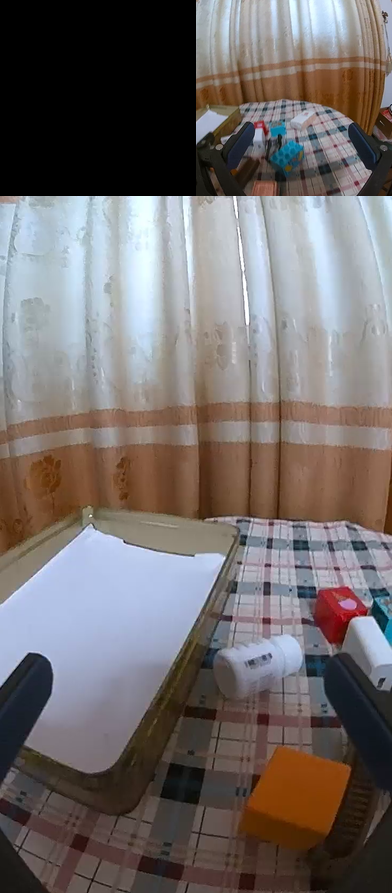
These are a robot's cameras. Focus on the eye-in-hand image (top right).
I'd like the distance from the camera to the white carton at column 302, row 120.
Roughly 0.315 m

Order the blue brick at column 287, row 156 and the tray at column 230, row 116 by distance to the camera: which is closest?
The blue brick

